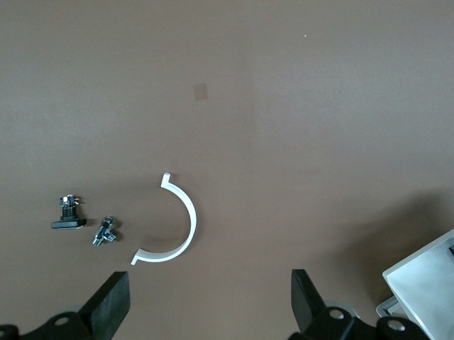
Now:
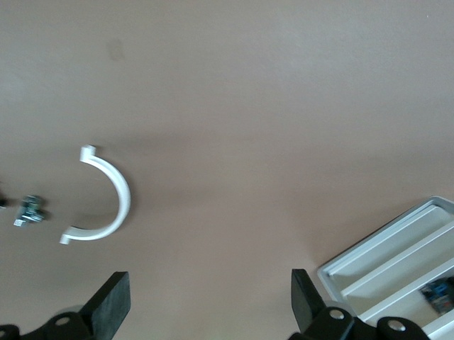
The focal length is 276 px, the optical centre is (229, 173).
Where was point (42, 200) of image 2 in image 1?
[117, 222]
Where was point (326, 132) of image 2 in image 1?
[384, 168]
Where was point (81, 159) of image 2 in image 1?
[158, 185]
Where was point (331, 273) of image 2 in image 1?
[391, 312]
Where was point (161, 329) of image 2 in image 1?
out of view
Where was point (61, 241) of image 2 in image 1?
[129, 262]
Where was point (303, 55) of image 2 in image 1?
[363, 100]
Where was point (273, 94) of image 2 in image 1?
[335, 133]
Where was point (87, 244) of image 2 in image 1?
[152, 265]
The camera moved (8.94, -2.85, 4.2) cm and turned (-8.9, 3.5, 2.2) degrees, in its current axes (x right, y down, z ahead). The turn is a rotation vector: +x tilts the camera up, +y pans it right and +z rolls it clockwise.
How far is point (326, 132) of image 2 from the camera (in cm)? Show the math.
Same point in image 1: (384, 168)
Lens distortion: small
Corrected for the turn = (384, 168) rotated by (8.9, -3.5, -2.2) degrees = (364, 120)
Parallax in x = 364 - 326 = 38 px
Pixels from centre = 364 - 229 = 135 px
Depth = (focal length × move right - pixels from centre × move ahead) / parallax = (276 × 8.94 - 135 × 4.2) / 38 = (2467.44 - 567) / 38 = 1900.44 / 38 = 50.0 cm
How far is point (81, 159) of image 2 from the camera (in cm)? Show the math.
Same point in image 1: (158, 185)
Lens distortion: small
Corrected for the turn = (158, 185) rotated by (8.9, -3.5, -2.2) degrees = (139, 145)
Parallax in x = 139 - 81 = 58 px
Pixels from centre = 139 - 229 = -90 px
Depth = (focal length × move right - pixels from centre × move ahead) / parallax = (276 × 8.94 - (-90) × 4.2) / 58 = (2467.44 - (-378)) / 58 = 2845.44 / 58 = 49.1 cm
